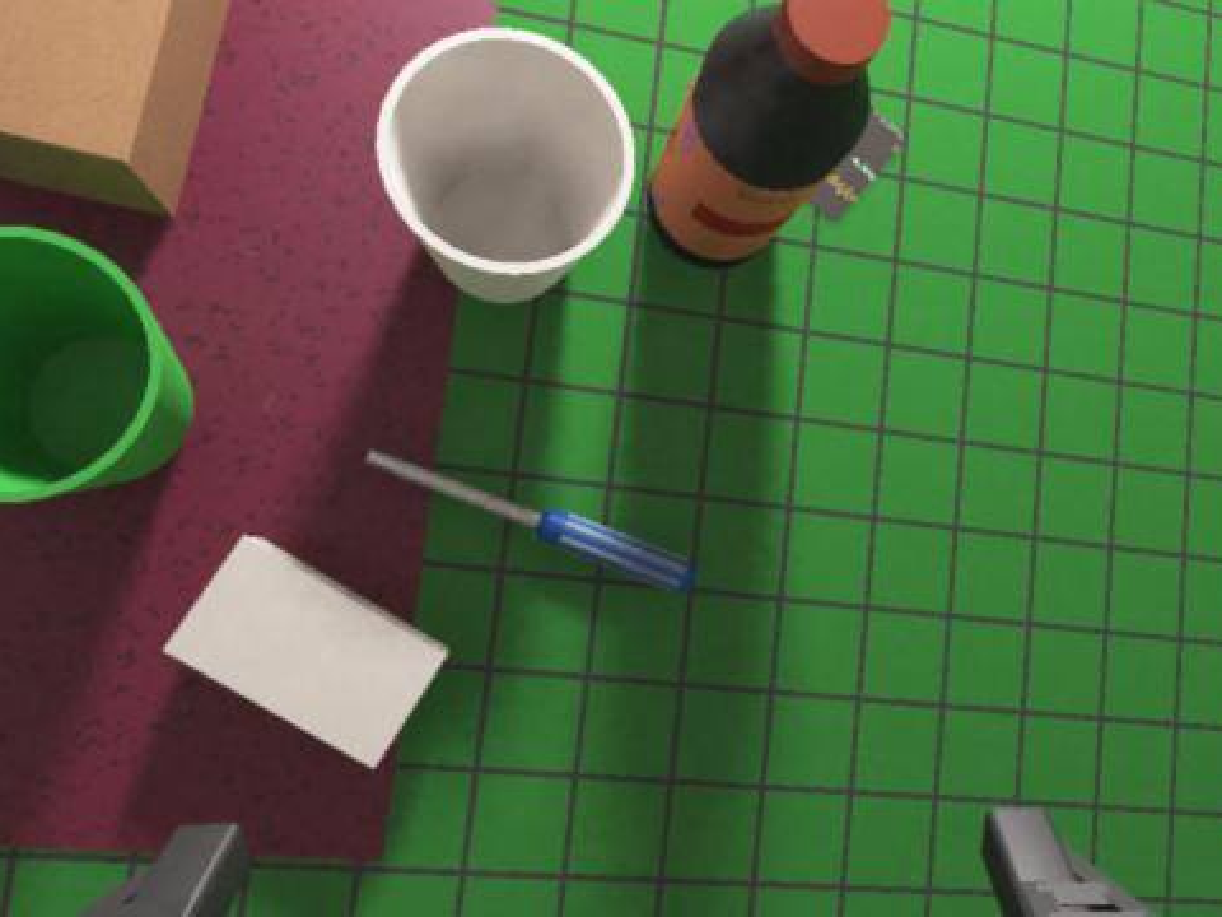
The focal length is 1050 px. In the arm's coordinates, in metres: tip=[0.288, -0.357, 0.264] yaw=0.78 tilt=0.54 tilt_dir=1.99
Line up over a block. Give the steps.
Block: pixel (306, 650)
Spot straight below the gripper: (520, 650)
Gap right in the image: about -0.074 m
Gap up in the image: about 0.005 m
Image right, in the arm's axes = (cos(yaw), sin(yaw)) = (cos(0.78), sin(0.78)) = (0.711, 0.703)
Image up, in the arm's axes = (-sin(yaw), cos(yaw)) = (-0.703, 0.711)
Move = gap right * image right + gap up * image up = -0.074 * (0.711, 0.703) + 0.005 * (-0.703, 0.711) = (-0.056, -0.048) m
New position = tip + move = (0.288, -0.357) + (-0.056, -0.048) = (0.232, -0.405) m
Length of the move = sqrt((-0.056)^2 + (-0.048)^2) = 0.074 m
Lined up before the move (within 0.02 m)? 0.074 >= 0.02, so no
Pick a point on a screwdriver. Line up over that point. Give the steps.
Screwdriver: pixel (561, 528)
Spot straight below the gripper: (520, 650)
Gap right in the image: about 0.014 m
Gap up in the image: about 0.047 m
Image right, in the arm's axes = (cos(yaw), sin(yaw)) = (cos(0.78), sin(0.78)) = (0.711, 0.703)
Image up, in the arm's axes = (-sin(yaw), cos(yaw)) = (-0.703, 0.711)
Move = gap right * image right + gap up * image up = 0.014 * (0.711, 0.703) + 0.047 * (-0.703, 0.711) = (-0.023, 0.043) m
New position = tip + move = (0.288, -0.357) + (-0.023, 0.043) = (0.265, -0.314) m
Length of the move = sqrt((-0.023)^2 + 0.043^2) = 0.049 m
Lined up before the move (within 0.02 m)? 0.049 >= 0.02, so no
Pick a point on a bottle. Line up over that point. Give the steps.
Bottle: pixel (765, 126)
Spot straight below the gripper: (520, 650)
Gap right in the image: about 0.066 m
Gap up in the image: about 0.164 m
Image right, in the arm's axes = (cos(yaw), sin(yaw)) = (cos(0.78), sin(0.78)) = (0.711, 0.703)
Image up, in the arm's axes = (-sin(yaw), cos(yaw)) = (-0.703, 0.711)
Move = gap right * image right + gap up * image up = 0.066 * (0.711, 0.703) + 0.164 * (-0.703, 0.711) = (-0.068, 0.163) m
New position = tip + move = (0.288, -0.357) + (-0.068, 0.163) = (0.220, -0.194) m
Length of the move = sqrt((-0.068)^2 + 0.163^2) = 0.177 m
Lined up before the move (within 0.02 m)? 0.177 >= 0.02, so no
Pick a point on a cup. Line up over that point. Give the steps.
Cup: pixel (505, 159)
Spot straight below the gripper: (520, 650)
Gap right in the image: about -0.007 m
Gap up in the image: about 0.190 m
Image right, in the arm's axes = (cos(yaw), sin(yaw)) = (cos(0.78), sin(0.78)) = (0.711, 0.703)
Image up, in the arm's axes = (-sin(yaw), cos(yaw)) = (-0.703, 0.711)
Move = gap right * image right + gap up * image up = -0.007 * (0.711, 0.703) + 0.190 * (-0.703, 0.711) = (-0.139, 0.130) m
New position = tip + move = (0.288, -0.357) + (-0.139, 0.130) = (0.149, -0.227) m
Length of the move = sqrt((-0.139)^2 + 0.130^2) = 0.190 m
Lined up before the move (within 0.02 m)? 0.190 >= 0.02, so no
